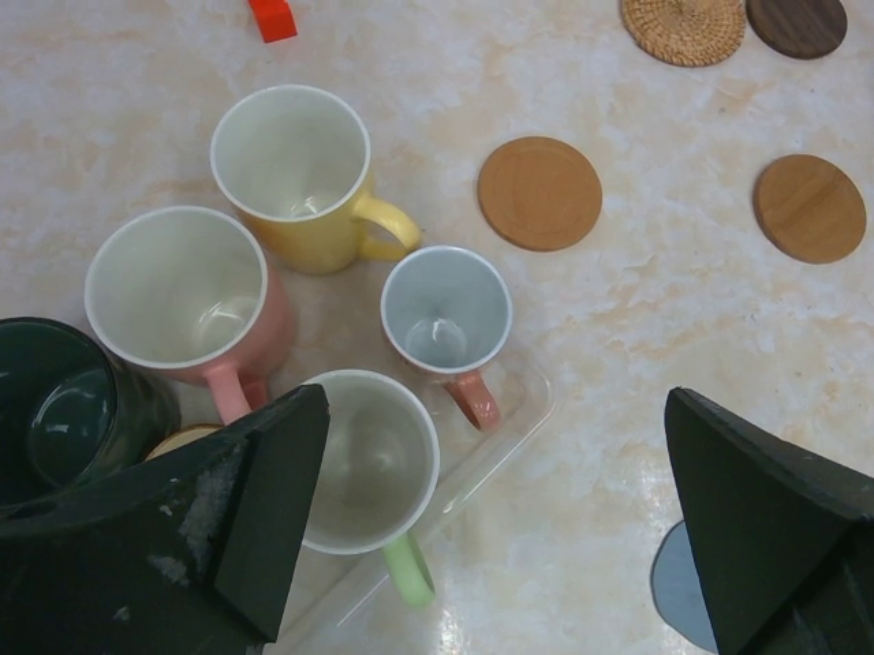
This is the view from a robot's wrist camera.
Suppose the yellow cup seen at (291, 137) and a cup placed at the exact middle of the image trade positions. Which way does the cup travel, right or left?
left
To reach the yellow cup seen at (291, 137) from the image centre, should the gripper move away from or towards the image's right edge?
away from
